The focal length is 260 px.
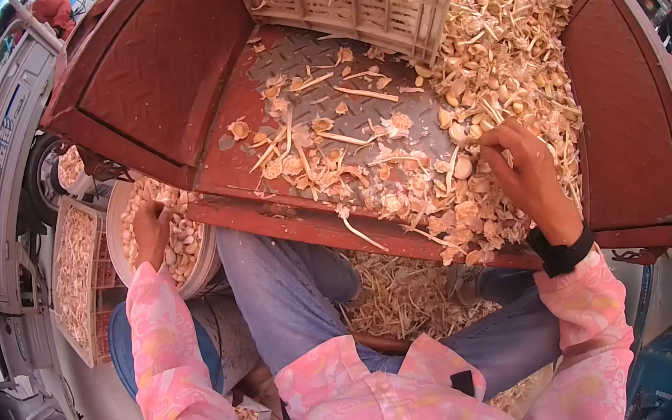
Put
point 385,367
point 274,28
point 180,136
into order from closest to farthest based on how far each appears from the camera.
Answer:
1. point 180,136
2. point 385,367
3. point 274,28

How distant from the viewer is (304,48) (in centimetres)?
36.2

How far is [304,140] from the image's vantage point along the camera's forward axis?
332mm

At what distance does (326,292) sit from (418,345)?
0.22 meters

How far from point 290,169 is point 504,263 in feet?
1.06

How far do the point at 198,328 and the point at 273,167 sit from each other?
1.246ft

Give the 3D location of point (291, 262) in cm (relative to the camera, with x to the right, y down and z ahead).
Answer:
(-6.6, 7.8, 38.2)

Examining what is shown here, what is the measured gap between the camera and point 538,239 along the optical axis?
0.797 feet

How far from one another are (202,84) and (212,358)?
47.3cm

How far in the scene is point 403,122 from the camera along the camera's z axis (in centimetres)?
33.3

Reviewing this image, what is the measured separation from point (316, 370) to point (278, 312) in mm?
112

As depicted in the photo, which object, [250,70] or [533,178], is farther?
[250,70]

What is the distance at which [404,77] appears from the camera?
1.139 feet

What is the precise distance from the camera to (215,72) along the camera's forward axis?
1.023 ft

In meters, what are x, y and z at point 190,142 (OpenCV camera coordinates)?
(-0.191, -0.086, 0.299)

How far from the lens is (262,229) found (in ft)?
1.06

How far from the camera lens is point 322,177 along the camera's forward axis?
317 mm

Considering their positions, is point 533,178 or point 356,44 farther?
point 356,44

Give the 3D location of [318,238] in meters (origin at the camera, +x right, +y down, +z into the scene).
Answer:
(-0.022, 0.035, 0.323)

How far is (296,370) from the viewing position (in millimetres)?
354

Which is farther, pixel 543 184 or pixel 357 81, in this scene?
pixel 357 81

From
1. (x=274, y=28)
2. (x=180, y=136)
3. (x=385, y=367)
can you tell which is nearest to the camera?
(x=180, y=136)

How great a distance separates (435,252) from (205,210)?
0.30 meters
